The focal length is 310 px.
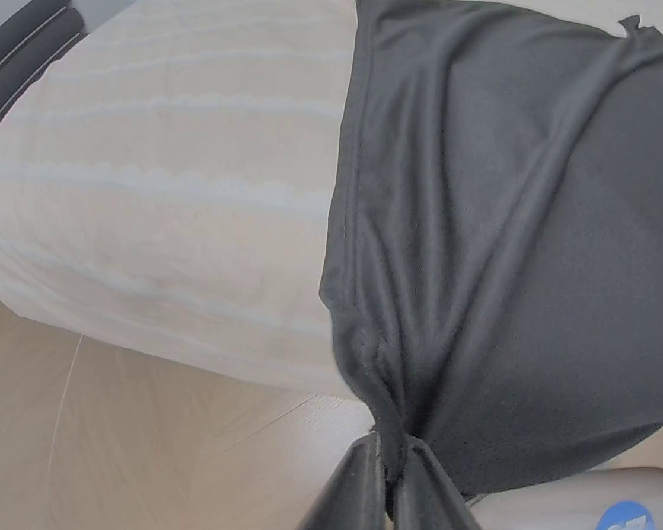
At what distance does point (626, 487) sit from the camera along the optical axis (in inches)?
7.31

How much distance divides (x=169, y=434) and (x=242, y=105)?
0.587m

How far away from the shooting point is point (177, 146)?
0.654 feet

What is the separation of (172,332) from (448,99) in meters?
0.281

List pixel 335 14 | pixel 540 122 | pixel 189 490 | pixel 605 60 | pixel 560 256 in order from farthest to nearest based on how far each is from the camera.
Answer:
pixel 189 490
pixel 335 14
pixel 605 60
pixel 540 122
pixel 560 256

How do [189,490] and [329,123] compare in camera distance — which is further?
[189,490]

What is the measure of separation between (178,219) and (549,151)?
225 mm

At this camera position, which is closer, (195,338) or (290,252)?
(290,252)

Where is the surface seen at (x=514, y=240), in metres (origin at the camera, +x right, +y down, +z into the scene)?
(0.087, -0.013, 0.131)

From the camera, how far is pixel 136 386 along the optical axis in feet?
1.870

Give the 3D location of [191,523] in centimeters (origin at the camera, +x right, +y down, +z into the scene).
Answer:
(-27.6, 45.8, 43.7)

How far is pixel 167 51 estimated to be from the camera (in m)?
0.289

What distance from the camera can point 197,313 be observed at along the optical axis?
211 mm

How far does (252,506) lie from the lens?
1.449ft

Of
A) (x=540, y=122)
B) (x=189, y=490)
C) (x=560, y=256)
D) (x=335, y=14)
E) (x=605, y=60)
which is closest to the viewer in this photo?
(x=560, y=256)

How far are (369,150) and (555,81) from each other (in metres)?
0.178

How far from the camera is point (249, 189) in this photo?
175 millimetres

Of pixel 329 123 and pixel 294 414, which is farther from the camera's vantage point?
pixel 294 414

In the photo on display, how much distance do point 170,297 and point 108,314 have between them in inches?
4.52

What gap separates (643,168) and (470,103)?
0.449 ft

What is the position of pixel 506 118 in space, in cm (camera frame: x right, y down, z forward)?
(11.0, -9.8, 17.0)

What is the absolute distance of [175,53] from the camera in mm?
281

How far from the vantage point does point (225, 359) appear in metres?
0.265
